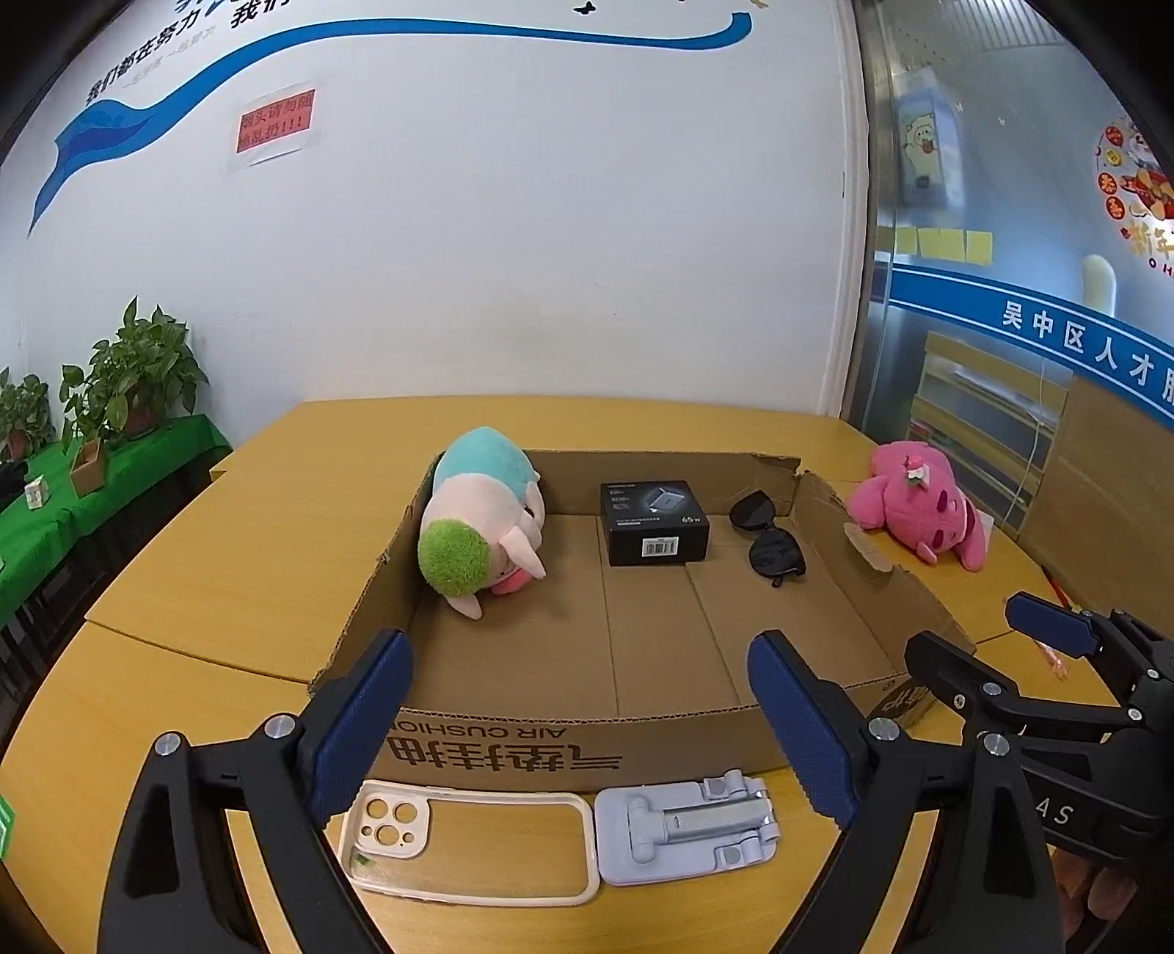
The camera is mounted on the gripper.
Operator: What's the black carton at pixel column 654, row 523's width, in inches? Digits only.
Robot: 4.1
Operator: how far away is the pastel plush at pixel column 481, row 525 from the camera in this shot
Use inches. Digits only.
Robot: 13.3
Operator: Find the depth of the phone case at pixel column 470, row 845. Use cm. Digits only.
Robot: 20.3
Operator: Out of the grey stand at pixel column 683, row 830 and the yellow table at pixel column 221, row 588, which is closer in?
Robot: grey stand
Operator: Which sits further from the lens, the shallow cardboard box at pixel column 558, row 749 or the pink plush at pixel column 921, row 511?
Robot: pink plush
